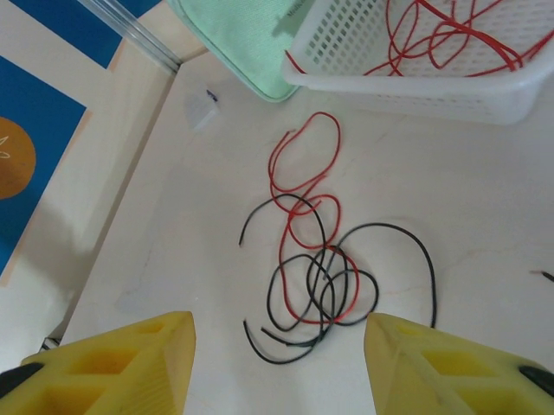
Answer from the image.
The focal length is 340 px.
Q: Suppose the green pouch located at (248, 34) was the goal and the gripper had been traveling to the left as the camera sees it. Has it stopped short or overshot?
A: stopped short
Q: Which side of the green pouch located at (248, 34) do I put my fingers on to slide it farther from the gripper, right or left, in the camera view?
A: right
